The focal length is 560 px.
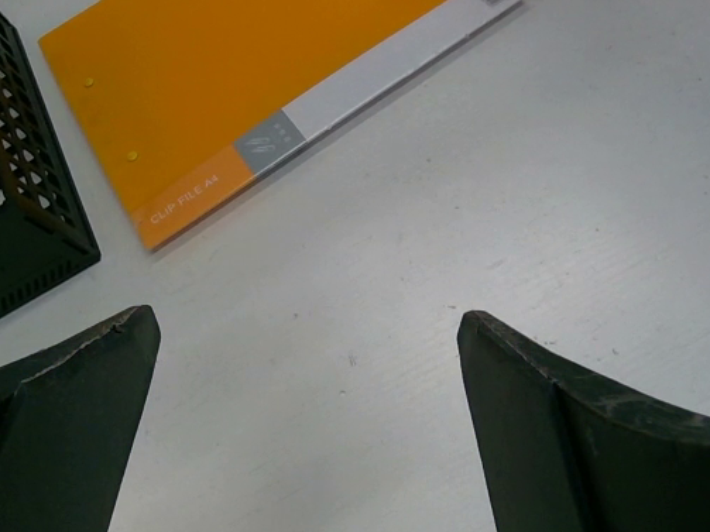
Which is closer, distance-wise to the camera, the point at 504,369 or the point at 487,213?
the point at 504,369

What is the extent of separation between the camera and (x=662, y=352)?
0.305m

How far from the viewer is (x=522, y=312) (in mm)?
323

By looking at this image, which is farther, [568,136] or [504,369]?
[568,136]

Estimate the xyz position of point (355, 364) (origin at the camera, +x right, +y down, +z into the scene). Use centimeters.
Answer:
(0.0, 5.8, 32.6)

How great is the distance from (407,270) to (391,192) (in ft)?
0.177

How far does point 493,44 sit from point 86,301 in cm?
33.1

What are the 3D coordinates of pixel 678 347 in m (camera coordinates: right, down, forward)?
(0.173, 0.044, 0.305)

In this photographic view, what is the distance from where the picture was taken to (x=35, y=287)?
0.363 meters

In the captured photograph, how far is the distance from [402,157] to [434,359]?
134mm

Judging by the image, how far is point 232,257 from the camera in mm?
361

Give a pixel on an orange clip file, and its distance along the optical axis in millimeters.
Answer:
(239, 72), 402 millimeters

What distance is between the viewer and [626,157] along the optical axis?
13.57 inches

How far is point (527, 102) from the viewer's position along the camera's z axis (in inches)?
14.45

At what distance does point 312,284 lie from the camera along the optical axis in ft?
1.139

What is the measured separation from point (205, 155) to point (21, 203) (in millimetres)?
121

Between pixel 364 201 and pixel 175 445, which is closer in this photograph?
pixel 175 445

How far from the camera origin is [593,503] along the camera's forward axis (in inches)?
3.03
